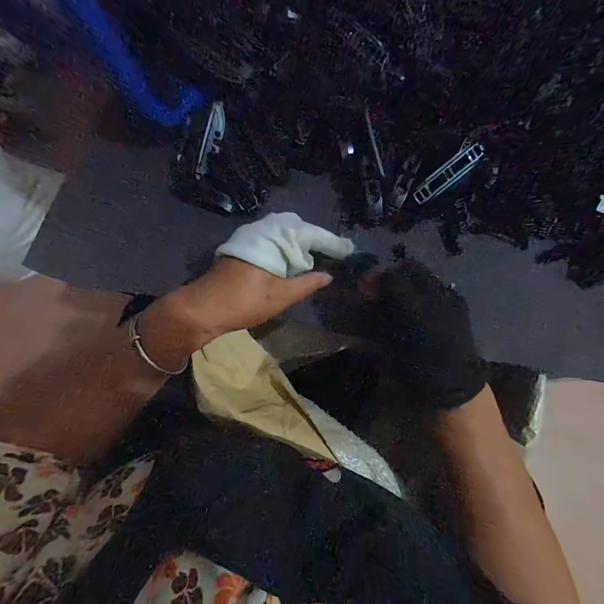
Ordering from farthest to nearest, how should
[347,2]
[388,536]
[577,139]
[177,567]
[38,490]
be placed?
[347,2], [577,139], [388,536], [38,490], [177,567]

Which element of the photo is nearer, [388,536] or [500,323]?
[388,536]

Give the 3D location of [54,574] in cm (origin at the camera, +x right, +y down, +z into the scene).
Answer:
(-11.5, 12.6, 14.2)

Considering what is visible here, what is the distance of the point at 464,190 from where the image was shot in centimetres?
30.3

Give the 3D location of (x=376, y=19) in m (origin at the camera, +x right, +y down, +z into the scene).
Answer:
(0.081, -0.308, 0.333)

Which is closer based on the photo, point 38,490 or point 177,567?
point 177,567

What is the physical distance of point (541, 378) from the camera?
0.993 ft

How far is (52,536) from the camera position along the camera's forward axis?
6.48 inches

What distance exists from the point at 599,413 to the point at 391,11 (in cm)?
46.7

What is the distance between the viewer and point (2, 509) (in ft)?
0.561

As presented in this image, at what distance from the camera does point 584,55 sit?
306 mm

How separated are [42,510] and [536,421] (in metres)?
0.397

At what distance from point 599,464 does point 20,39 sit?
75.94 inches

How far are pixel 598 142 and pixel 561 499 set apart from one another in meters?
0.355

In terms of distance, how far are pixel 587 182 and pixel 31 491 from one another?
50.3cm

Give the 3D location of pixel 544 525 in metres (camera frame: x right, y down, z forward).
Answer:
(0.194, 0.179, 0.244)

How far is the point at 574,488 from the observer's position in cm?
30.2

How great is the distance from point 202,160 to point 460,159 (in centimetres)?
26.7

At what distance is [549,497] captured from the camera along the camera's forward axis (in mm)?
326

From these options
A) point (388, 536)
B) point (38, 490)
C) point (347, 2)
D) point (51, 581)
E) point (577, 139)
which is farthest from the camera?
point (347, 2)

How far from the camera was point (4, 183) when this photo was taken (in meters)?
0.772

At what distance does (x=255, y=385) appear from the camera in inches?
15.30

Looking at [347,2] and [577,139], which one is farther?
[347,2]
